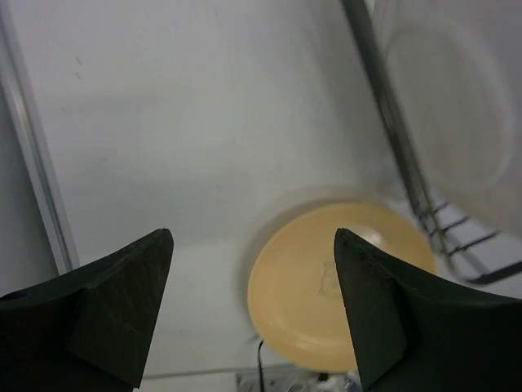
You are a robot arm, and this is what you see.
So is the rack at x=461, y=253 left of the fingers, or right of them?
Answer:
right
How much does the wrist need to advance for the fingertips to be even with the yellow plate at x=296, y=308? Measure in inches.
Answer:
2.0
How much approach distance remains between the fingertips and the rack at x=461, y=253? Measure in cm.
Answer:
9.2
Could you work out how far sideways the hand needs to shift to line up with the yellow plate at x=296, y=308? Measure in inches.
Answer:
right by 1.7
